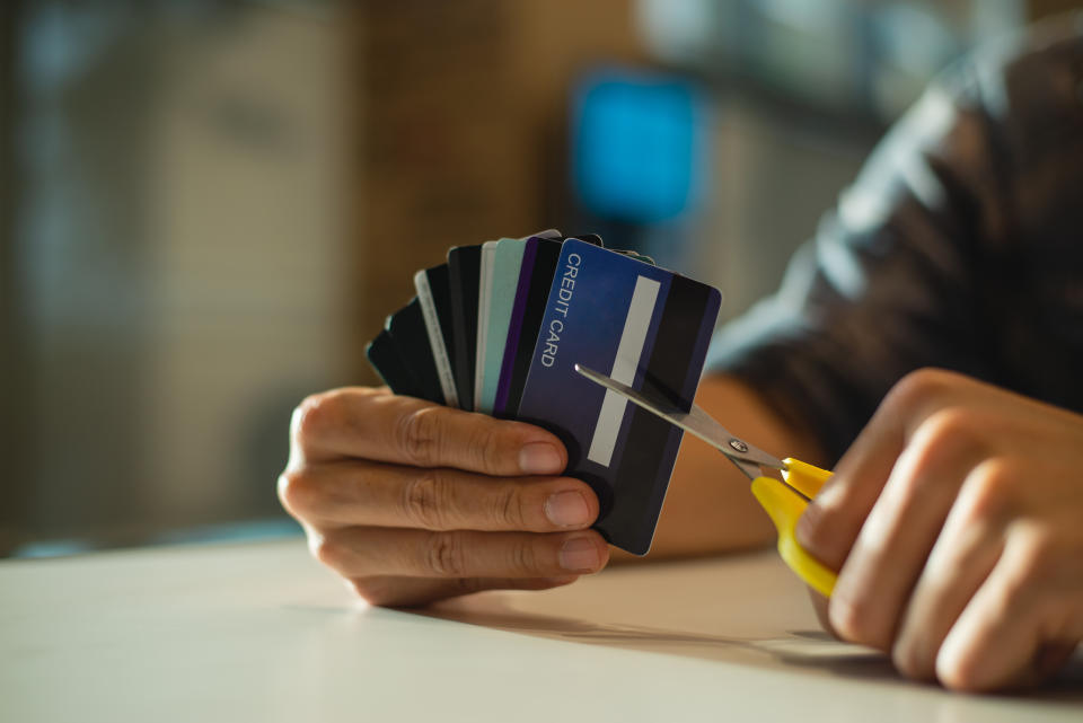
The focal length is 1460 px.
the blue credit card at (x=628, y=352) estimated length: 3.7 in
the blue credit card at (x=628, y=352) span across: 2.2 in
